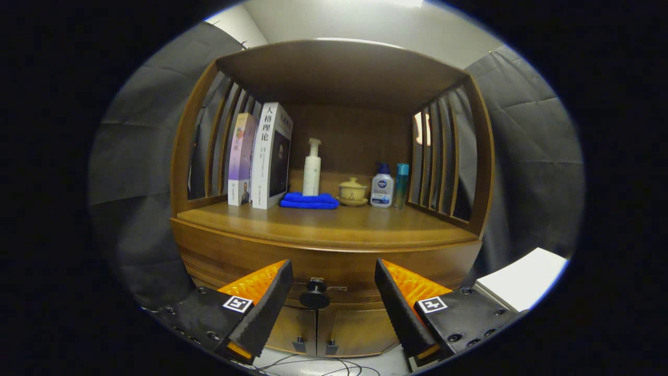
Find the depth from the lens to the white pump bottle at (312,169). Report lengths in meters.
That's 0.43 m.
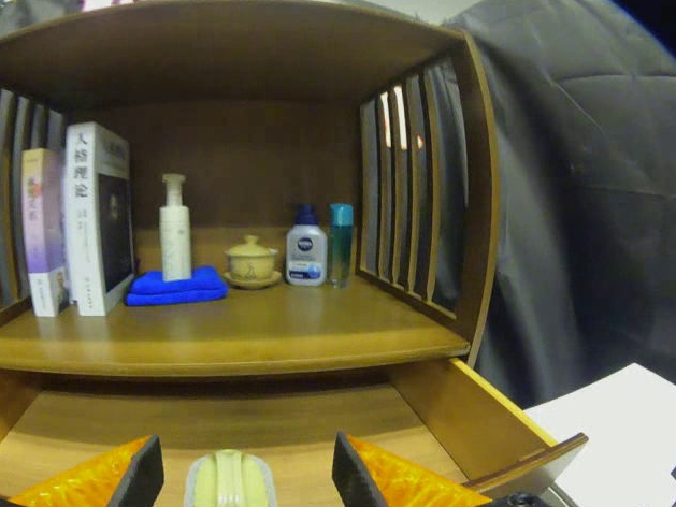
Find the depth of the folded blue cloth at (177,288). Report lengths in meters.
That's 0.41 m.
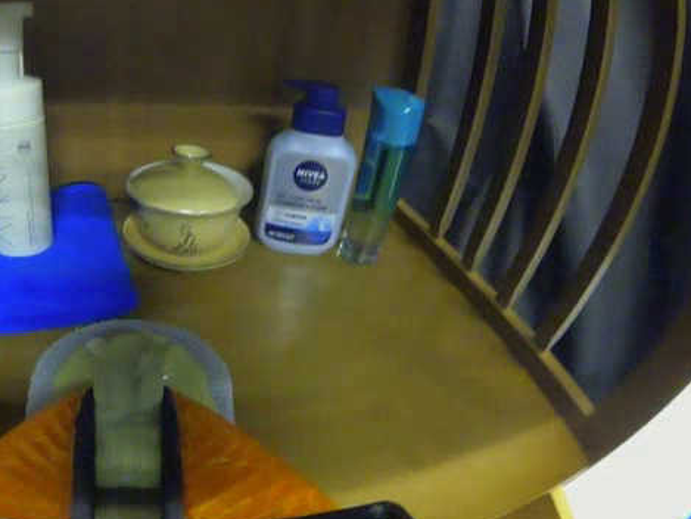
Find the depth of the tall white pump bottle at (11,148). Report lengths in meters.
That's 0.21 m.
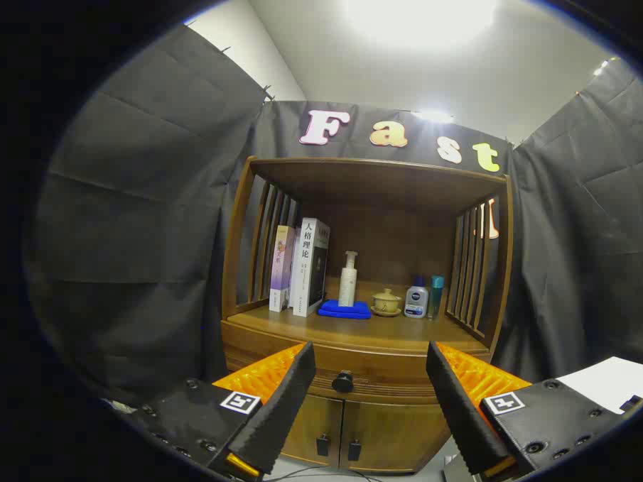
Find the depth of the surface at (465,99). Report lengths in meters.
That's 1.70 m.
